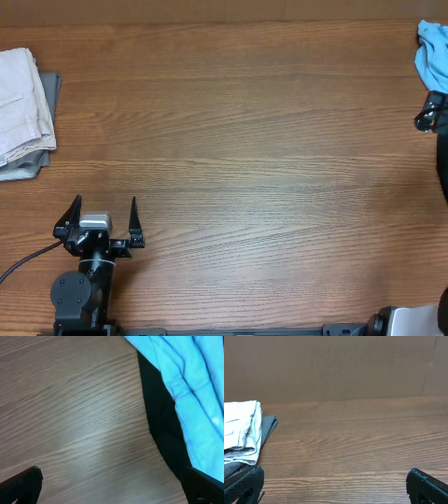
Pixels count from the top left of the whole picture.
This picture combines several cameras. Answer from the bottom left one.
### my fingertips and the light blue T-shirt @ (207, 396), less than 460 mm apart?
Yes

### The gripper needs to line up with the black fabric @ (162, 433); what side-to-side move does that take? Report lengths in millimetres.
Maybe 94 mm to the right.

